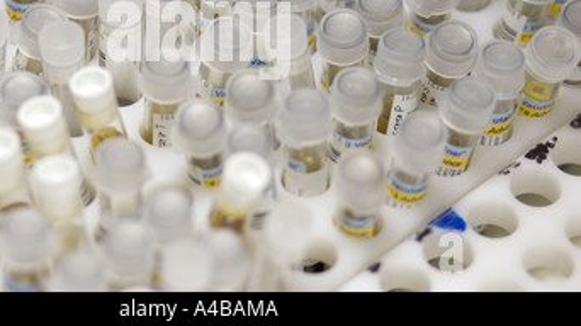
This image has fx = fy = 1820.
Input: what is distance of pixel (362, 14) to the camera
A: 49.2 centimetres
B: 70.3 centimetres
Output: A
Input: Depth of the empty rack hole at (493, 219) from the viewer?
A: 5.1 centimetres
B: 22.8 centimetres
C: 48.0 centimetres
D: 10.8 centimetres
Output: C
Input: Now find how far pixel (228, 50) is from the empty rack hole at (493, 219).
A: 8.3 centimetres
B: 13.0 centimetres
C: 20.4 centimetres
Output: A
